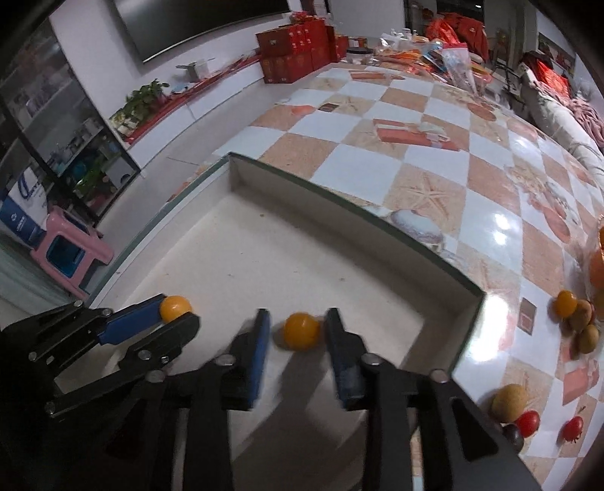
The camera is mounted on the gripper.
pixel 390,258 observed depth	5.1 inches
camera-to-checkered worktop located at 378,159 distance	7.6 inches
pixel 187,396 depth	2.5 inches
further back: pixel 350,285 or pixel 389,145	pixel 389,145
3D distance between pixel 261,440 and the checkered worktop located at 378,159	9.3 inches
